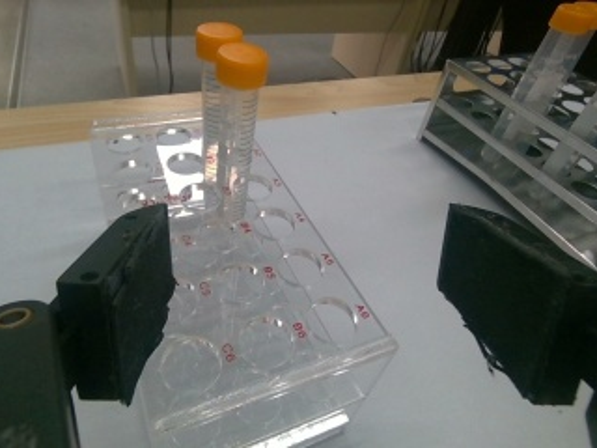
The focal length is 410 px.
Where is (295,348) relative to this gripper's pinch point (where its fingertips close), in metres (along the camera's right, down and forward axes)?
(-0.001, 0.036, 0.014)

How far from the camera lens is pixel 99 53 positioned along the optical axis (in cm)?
193.3

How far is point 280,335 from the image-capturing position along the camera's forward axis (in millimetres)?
129

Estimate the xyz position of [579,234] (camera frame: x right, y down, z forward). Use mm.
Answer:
(180, 7, 275)

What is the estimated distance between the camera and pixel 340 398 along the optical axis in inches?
5.85

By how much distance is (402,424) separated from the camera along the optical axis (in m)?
0.19

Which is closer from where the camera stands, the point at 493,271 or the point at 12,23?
the point at 493,271

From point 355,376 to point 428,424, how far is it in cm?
7.4

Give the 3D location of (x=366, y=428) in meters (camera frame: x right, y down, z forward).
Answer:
(0.030, 0.091, 0.182)

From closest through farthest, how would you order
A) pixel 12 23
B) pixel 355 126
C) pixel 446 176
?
pixel 446 176 < pixel 355 126 < pixel 12 23

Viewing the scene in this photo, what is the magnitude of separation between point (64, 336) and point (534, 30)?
1.52 metres

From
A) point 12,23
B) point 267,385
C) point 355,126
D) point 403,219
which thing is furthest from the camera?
point 12,23

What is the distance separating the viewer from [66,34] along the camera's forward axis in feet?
6.69

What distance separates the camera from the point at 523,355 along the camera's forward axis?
3.10 inches

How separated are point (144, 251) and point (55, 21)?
2707mm

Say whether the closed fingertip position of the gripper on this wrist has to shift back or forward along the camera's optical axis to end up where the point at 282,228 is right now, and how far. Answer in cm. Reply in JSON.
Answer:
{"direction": "forward", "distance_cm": 5.2}

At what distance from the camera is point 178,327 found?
12.4 centimetres

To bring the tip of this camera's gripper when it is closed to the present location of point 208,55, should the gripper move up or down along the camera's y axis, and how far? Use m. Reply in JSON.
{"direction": "up", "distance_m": 0.075}

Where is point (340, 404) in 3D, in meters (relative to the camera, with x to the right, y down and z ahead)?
(0.015, 0.067, 0.152)

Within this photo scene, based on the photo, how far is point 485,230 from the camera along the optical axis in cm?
8.9

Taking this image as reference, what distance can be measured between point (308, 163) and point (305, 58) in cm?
205.1

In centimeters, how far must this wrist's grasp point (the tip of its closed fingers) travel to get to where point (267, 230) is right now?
5.2

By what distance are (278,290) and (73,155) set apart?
0.22m

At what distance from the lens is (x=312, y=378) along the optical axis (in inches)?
4.73

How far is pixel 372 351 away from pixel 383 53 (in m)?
1.84

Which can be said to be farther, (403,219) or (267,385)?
(403,219)
